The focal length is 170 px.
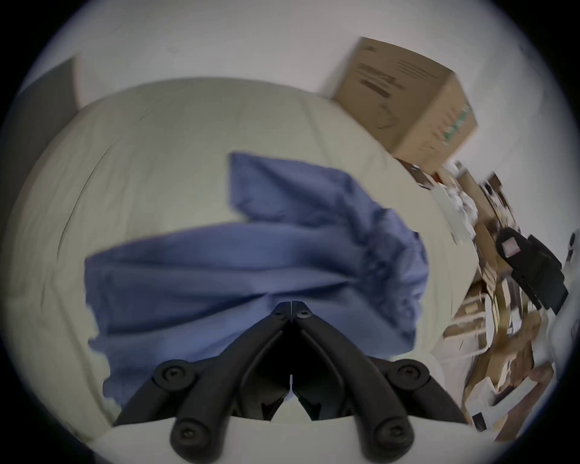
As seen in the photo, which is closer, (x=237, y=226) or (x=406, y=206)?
(x=237, y=226)

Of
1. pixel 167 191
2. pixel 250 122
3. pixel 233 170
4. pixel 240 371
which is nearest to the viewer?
pixel 240 371

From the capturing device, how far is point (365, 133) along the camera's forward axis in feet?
1.907

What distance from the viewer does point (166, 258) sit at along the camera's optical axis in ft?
0.488

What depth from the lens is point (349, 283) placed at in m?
0.197

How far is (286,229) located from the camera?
205mm

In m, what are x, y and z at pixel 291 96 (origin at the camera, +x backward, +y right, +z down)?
(-0.558, 0.003, -0.558)

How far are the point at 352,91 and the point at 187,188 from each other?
996 millimetres

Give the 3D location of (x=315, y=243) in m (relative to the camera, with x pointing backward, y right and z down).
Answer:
(-0.210, 0.031, 0.012)

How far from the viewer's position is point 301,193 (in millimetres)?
244

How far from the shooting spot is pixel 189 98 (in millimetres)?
348

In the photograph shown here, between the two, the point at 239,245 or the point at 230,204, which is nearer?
the point at 239,245

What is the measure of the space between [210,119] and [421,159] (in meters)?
0.890

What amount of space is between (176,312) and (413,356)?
1.056 ft

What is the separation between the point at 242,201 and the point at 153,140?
23.6 cm

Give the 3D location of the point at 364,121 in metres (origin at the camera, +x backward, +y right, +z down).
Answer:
(-0.682, 0.366, -0.549)

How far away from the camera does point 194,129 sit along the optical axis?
0.884ft

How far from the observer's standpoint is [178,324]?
12.3 cm

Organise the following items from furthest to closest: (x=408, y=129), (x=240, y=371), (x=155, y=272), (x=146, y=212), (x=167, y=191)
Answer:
(x=408, y=129) > (x=167, y=191) > (x=146, y=212) > (x=155, y=272) > (x=240, y=371)

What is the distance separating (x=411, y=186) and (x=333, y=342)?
1.895ft

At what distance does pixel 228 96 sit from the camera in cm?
40.1

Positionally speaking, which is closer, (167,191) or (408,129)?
(167,191)

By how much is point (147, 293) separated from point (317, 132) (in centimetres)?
48.0
